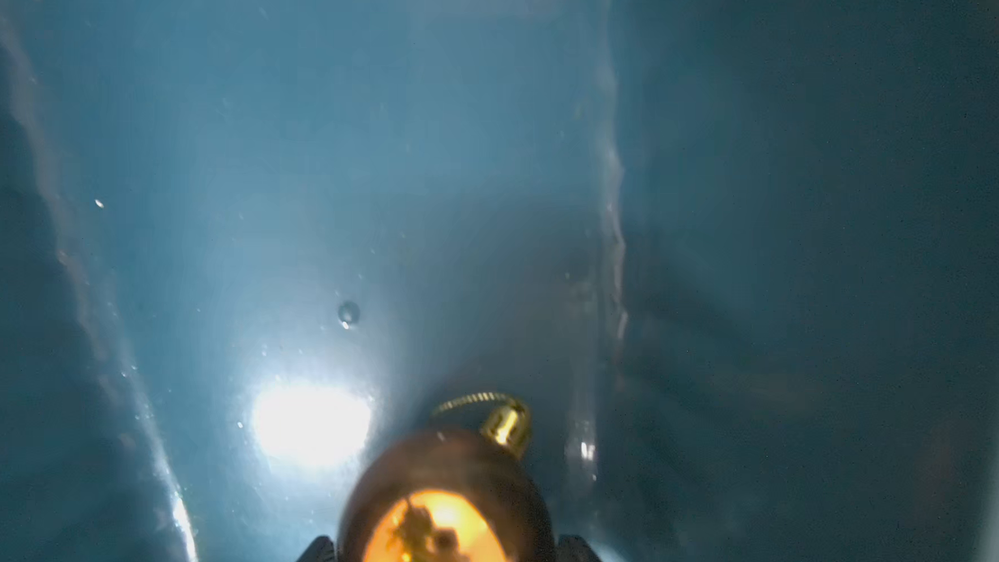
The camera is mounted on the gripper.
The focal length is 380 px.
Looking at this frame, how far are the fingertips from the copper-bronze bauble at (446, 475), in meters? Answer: Roughly 0.023 meters.
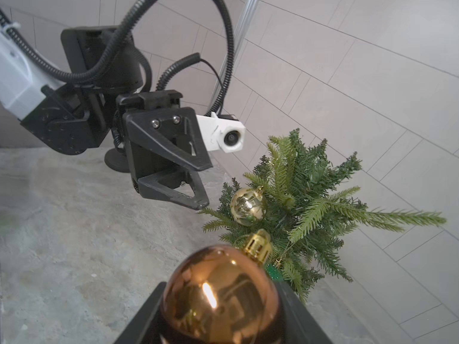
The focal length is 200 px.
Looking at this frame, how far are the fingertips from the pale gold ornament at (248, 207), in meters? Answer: Roughly 0.205 meters.
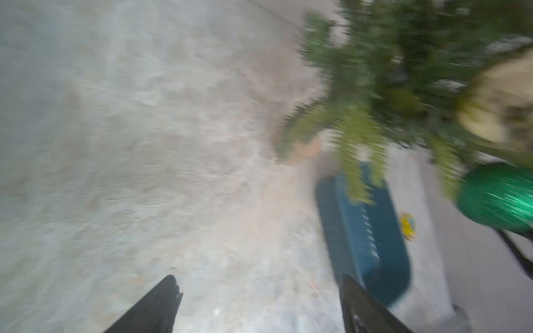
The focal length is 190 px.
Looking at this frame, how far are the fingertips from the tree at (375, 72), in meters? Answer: Roughly 0.184 meters.
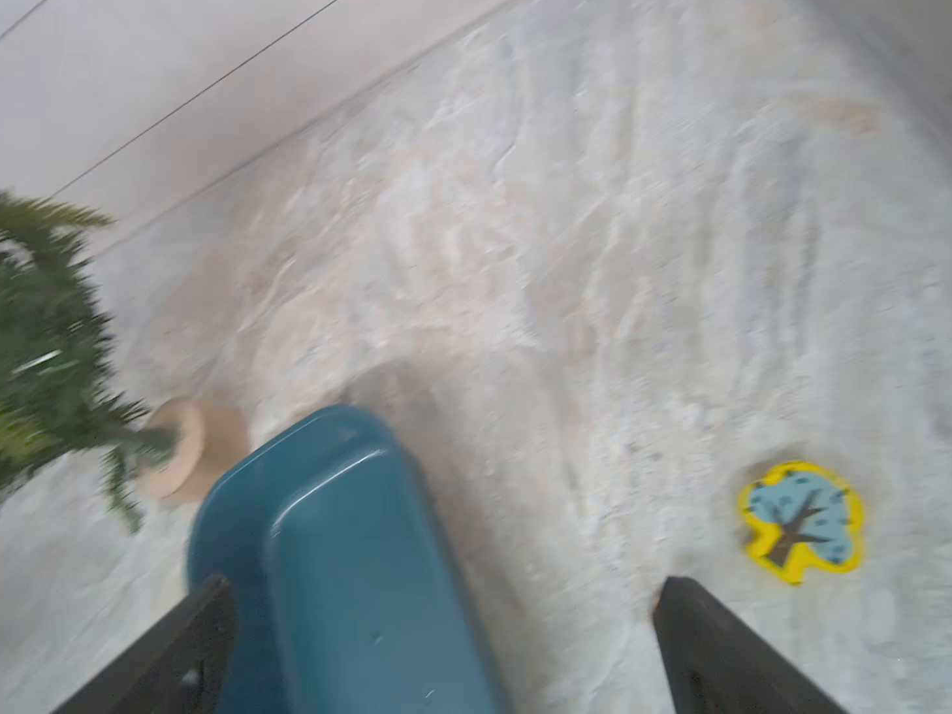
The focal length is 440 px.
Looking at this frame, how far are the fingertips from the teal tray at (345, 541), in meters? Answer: Roughly 0.250 meters.
